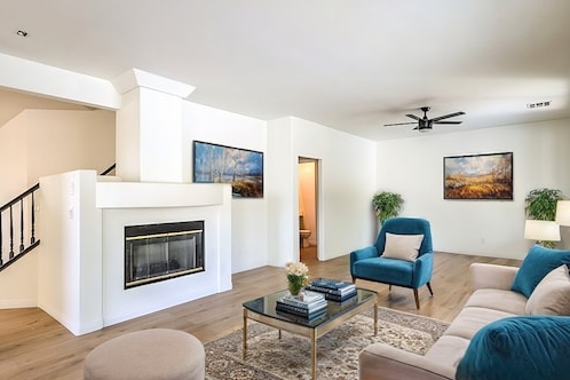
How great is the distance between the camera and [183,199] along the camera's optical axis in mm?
3914

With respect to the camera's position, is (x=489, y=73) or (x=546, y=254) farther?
(x=489, y=73)

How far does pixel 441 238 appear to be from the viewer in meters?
7.26

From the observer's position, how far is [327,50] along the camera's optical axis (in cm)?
314

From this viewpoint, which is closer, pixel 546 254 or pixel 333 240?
pixel 546 254

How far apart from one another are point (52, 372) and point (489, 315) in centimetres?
314

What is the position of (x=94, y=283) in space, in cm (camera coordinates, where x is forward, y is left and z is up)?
(328, 183, -90)

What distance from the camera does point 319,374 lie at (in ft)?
7.69

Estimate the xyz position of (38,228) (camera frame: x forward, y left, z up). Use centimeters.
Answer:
(414, 298, -46)

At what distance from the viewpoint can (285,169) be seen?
5.72 meters

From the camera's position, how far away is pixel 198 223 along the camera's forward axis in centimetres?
423

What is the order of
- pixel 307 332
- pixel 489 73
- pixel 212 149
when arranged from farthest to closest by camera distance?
pixel 212 149, pixel 489 73, pixel 307 332

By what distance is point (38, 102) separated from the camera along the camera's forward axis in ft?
17.1

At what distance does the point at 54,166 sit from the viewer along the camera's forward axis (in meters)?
5.66

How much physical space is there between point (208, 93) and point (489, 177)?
5.68 metres

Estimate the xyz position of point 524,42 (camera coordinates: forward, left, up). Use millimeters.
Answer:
(2954, -2168, 1328)

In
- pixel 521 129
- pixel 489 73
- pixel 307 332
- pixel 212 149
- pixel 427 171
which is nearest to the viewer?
pixel 307 332

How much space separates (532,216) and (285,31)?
5.78 meters

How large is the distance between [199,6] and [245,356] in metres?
2.62

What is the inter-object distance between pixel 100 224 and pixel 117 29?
5.93 ft

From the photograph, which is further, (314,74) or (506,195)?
(506,195)

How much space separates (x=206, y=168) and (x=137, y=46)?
215cm

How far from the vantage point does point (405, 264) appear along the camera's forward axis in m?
3.71
